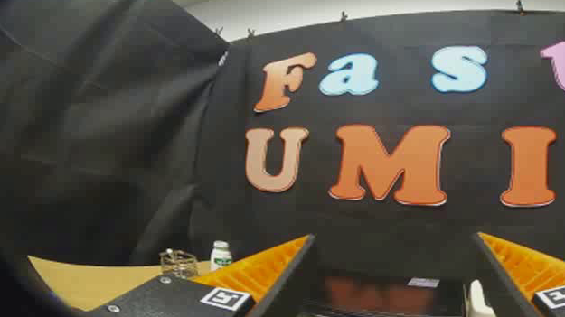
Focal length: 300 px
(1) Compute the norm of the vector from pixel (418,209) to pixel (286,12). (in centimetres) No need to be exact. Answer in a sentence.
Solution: That's roughly 177 centimeters.
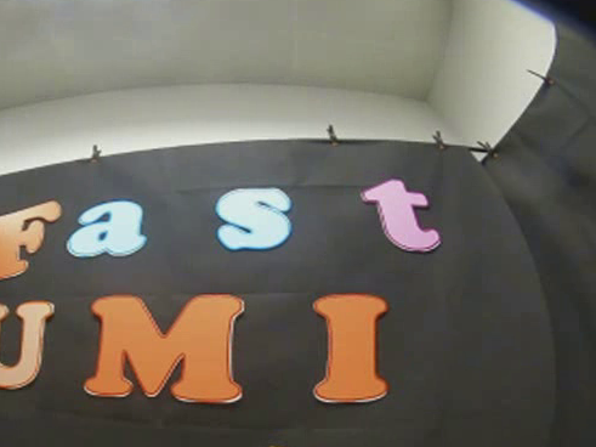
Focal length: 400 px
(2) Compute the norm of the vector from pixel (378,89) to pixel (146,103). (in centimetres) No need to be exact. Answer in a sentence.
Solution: That's roughly 137 centimeters.
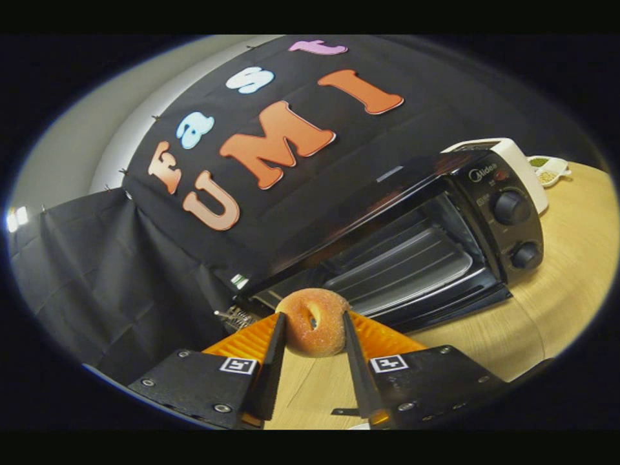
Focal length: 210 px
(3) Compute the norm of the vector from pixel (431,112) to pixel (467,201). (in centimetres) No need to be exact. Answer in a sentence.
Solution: That's roughly 68 centimeters.
